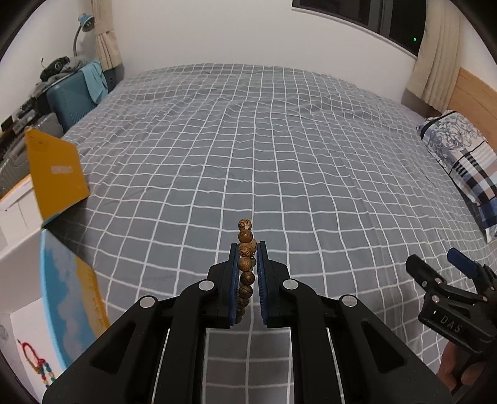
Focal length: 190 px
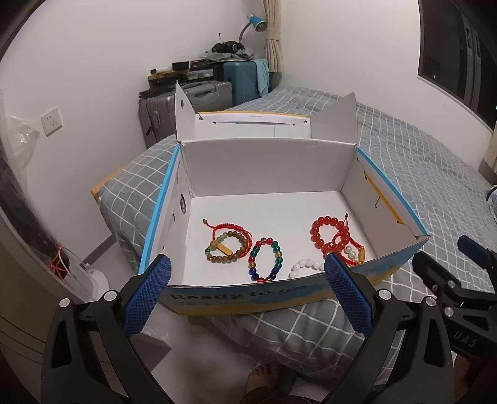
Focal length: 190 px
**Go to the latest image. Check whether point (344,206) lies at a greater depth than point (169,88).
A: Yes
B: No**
B

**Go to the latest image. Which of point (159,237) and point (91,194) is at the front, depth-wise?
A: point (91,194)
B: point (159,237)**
B

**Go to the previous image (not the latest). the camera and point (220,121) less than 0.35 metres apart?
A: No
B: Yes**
A

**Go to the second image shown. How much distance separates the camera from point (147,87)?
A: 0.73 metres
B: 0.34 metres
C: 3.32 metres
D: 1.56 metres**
A

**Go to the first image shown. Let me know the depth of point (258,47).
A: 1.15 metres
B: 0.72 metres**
B

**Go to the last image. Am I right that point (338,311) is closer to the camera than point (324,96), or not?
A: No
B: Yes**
B

